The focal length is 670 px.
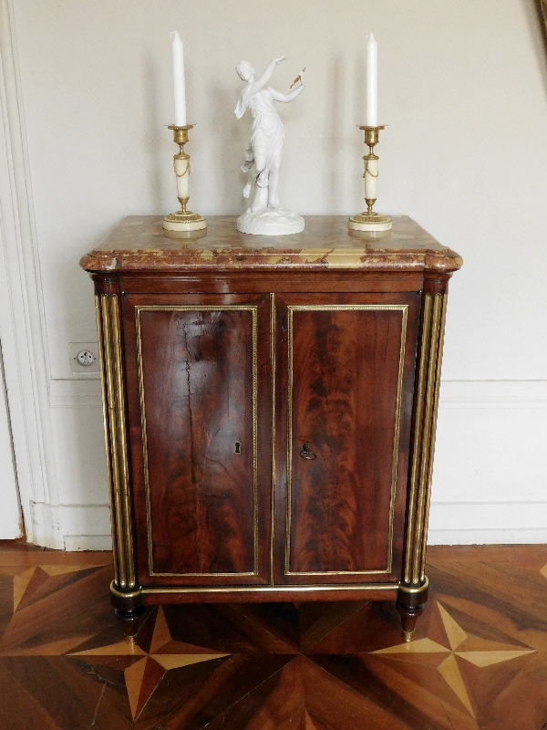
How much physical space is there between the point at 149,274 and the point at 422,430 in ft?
2.35

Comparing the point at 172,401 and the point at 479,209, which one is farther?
the point at 479,209

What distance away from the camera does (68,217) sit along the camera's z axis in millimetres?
1870

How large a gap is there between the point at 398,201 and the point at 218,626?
1271mm

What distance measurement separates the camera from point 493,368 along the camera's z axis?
2.03m

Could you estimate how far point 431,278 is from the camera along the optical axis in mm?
1441

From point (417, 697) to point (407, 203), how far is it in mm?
1274

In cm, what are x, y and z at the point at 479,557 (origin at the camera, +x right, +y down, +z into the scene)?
(64, 60, 210)

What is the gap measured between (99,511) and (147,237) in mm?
969

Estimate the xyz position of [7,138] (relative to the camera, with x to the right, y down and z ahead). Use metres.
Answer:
(-0.71, -0.60, 1.78)

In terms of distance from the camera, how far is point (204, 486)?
161cm

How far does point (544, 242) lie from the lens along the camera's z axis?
1.93 m

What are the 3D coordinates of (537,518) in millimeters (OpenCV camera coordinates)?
(848, 494, 2154)

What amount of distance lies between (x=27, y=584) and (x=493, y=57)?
197cm

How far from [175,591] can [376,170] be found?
1.16 metres

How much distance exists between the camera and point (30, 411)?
6.63 ft

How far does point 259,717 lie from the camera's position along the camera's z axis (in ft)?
5.02

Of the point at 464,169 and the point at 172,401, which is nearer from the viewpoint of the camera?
the point at 172,401

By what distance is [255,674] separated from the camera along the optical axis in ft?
5.41

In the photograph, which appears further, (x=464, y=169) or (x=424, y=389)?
(x=464, y=169)

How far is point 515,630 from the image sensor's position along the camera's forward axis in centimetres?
180
